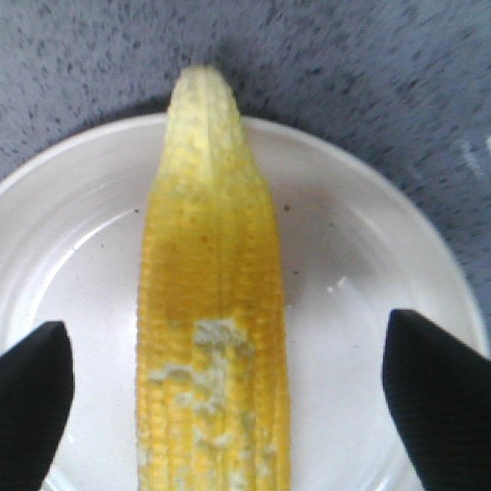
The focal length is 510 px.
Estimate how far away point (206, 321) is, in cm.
14.5
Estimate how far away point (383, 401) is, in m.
0.196
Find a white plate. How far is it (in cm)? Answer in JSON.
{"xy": [46, 251], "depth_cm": 18.7}
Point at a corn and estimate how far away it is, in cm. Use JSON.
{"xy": [212, 373], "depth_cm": 14.8}
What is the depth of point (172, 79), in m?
0.188
